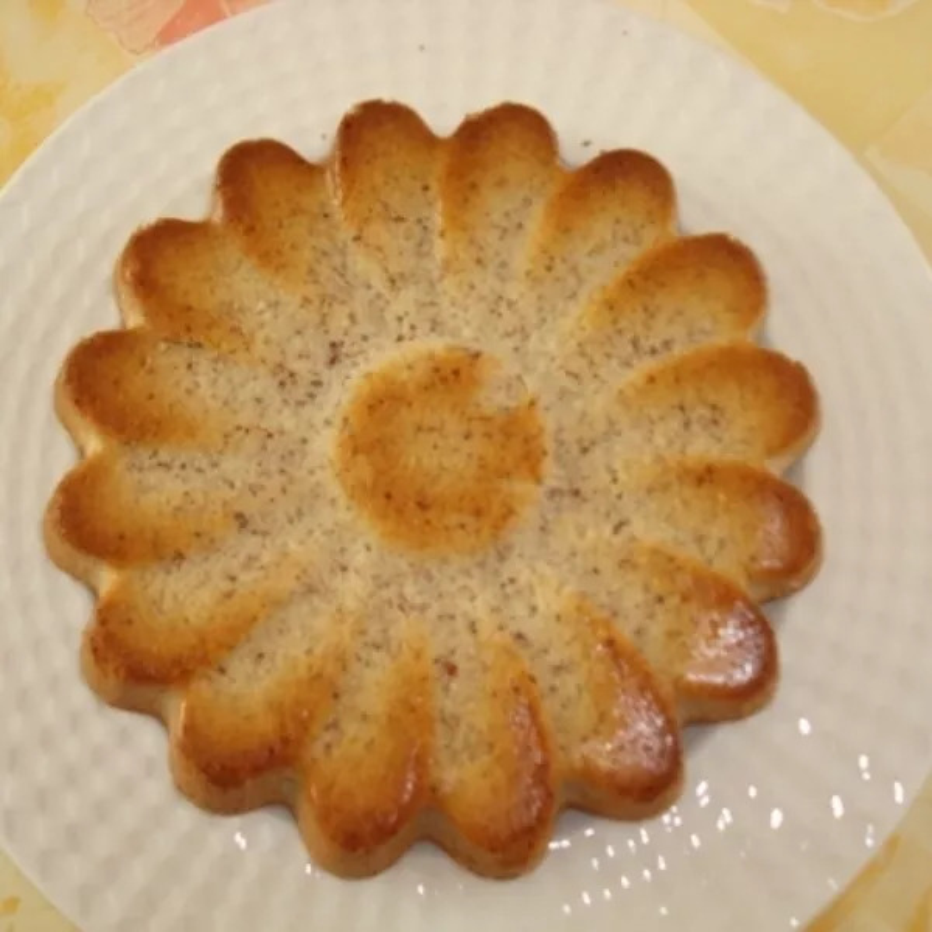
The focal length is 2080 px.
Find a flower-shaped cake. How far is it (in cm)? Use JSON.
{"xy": [432, 488], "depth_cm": 59.9}
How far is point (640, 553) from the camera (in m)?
0.601
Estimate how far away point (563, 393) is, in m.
0.623
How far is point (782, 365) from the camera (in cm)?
62.3
